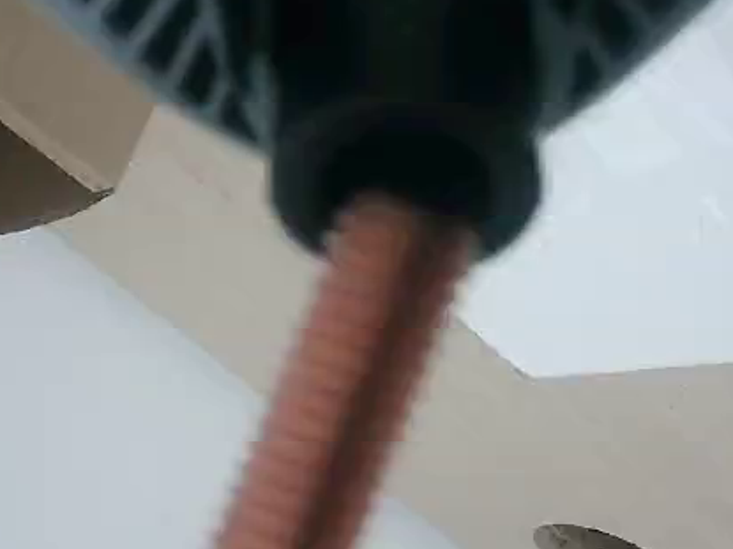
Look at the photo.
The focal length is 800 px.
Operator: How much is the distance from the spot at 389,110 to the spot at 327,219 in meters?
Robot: 0.018 m
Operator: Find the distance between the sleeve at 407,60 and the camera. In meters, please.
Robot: 0.097 m
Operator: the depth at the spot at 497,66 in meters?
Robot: 0.101 m
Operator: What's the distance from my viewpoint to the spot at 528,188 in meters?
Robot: 0.104 m
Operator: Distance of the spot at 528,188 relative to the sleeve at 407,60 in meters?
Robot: 0.023 m
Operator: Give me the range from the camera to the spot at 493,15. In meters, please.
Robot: 0.103 m
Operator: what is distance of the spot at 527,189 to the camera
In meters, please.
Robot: 0.104 m
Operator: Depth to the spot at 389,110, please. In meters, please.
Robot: 0.096 m
